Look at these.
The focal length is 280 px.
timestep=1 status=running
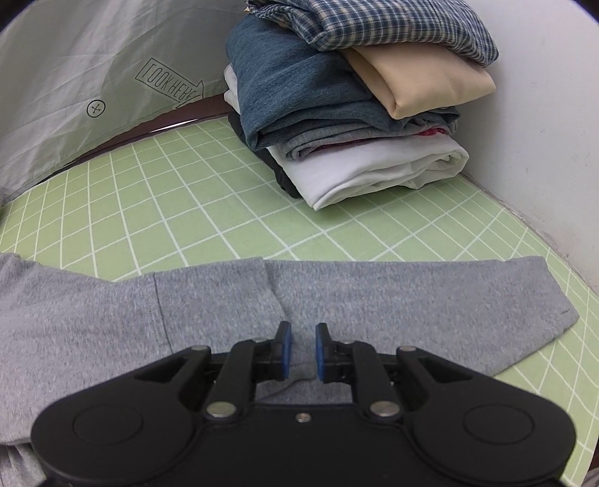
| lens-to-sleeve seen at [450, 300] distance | 201 mm |
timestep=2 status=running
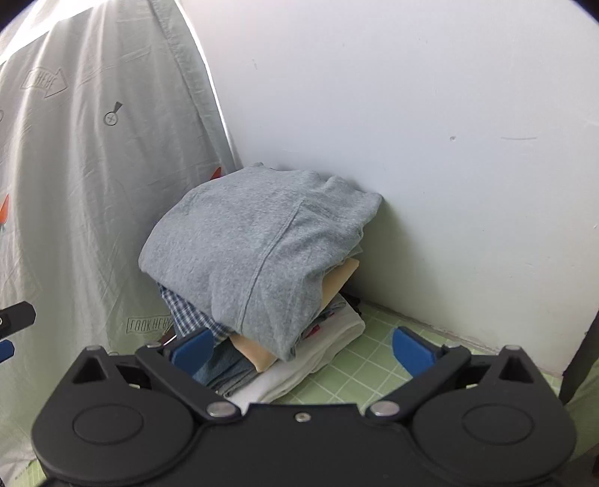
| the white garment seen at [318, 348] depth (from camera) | 381 mm |
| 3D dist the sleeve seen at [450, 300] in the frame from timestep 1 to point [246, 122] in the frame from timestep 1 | 218 mm |
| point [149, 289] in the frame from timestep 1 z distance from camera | 164 mm |
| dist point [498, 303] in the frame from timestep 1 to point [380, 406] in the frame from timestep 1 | 210 mm |
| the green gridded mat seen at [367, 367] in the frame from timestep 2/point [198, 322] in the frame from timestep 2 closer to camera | point [198, 322] in the frame from timestep 2 |
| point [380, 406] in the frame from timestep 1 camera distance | 56 mm |
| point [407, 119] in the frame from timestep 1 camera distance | 229 mm |
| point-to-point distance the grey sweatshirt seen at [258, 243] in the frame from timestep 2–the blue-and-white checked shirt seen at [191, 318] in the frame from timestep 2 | 129 mm |
